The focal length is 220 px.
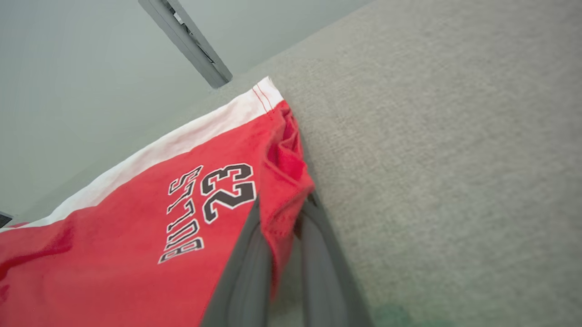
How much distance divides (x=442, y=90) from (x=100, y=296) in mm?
229

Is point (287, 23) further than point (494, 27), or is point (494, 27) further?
point (287, 23)

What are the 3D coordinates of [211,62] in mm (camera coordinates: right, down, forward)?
(-187, -236, 531)

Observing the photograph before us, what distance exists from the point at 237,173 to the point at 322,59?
14.0 centimetres

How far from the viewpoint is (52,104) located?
0.522 metres

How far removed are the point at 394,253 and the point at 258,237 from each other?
5.8cm

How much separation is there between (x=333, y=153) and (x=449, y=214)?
2.51 inches

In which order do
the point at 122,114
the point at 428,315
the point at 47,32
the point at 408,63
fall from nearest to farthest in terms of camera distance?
the point at 428,315 < the point at 408,63 < the point at 47,32 < the point at 122,114

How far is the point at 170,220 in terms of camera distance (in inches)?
5.26

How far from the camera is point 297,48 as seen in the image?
0.249 metres

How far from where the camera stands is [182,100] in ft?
1.896

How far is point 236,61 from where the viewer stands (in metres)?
0.532

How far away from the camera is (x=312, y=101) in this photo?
171 mm

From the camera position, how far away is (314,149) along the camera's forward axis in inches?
5.52

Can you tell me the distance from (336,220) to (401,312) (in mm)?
43

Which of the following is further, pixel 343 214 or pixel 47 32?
pixel 47 32

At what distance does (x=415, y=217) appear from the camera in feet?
0.311

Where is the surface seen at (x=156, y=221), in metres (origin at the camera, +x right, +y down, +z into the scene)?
(-0.085, 0.039, 0.140)

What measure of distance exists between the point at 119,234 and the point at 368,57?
0.225 m

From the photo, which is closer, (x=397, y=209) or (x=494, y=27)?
(x=397, y=209)

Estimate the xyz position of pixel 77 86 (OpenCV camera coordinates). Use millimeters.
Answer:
(-502, -175, 505)

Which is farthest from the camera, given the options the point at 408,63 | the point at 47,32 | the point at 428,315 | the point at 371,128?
the point at 47,32

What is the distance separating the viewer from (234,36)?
49.0 cm
